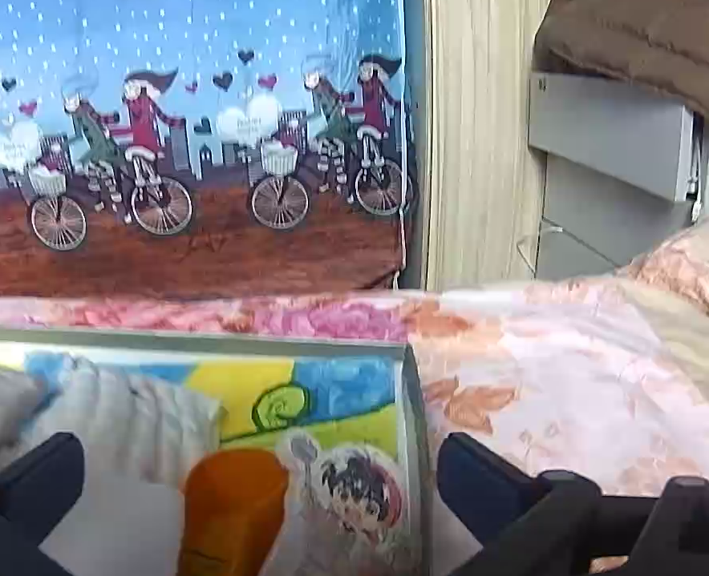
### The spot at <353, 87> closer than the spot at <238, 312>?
No.

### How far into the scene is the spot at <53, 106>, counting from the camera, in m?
Around 0.790m.

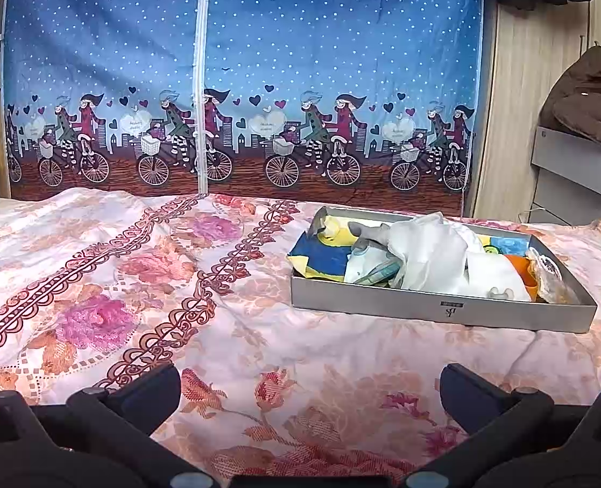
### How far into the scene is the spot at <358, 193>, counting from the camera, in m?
Around 1.191m.

